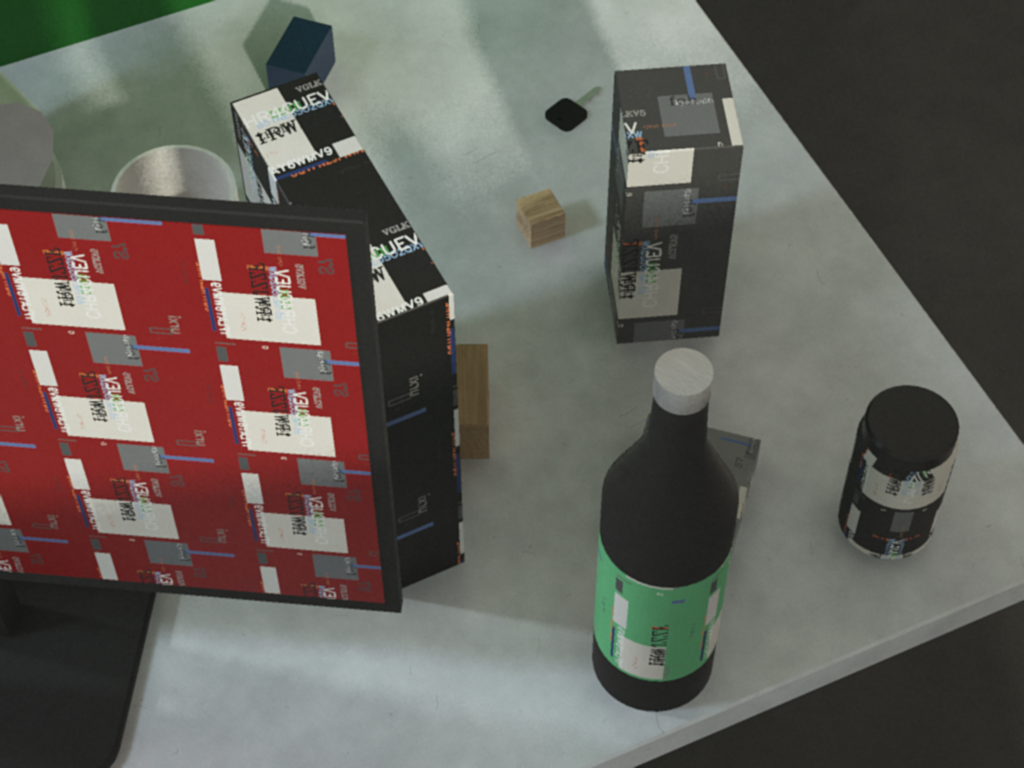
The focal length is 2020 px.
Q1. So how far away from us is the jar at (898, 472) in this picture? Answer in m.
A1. 1.23

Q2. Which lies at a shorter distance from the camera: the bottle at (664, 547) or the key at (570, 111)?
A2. bottle

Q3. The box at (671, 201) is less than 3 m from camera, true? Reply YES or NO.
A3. YES

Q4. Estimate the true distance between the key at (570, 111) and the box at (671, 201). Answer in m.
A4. 0.27

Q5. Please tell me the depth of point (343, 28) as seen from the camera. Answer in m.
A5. 1.60

